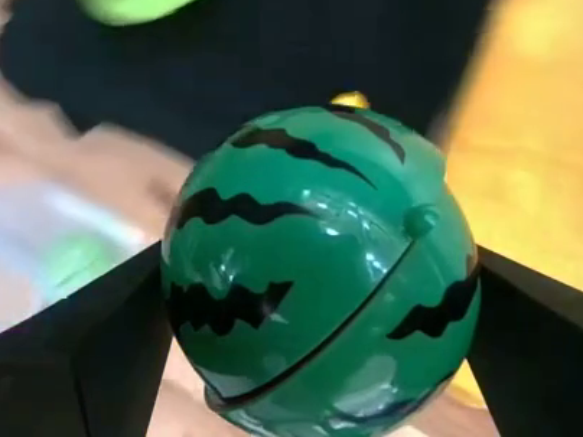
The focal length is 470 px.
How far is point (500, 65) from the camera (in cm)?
17.6
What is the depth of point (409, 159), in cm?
7.5
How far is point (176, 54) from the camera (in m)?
0.231
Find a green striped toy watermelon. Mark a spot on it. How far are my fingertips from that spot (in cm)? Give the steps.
Where the fingertips would meet: at (317, 257), depth ≈ 10.9 cm
Green striped toy watermelon: at (322, 287), depth ≈ 6.5 cm
Ahead = object depth - fingertip depth = 6.5 - 10.9 = -4.4 cm
Right of the fingertips ≈ -0.4 cm
Down from the fingertips ≈ -0.3 cm
Straight-line distance = sqrt(ahead^2 + right^2 + down^2) = sqrt((-4.4)^2 + (-0.4)^2 + (-0.3)^2) = 4.4 cm
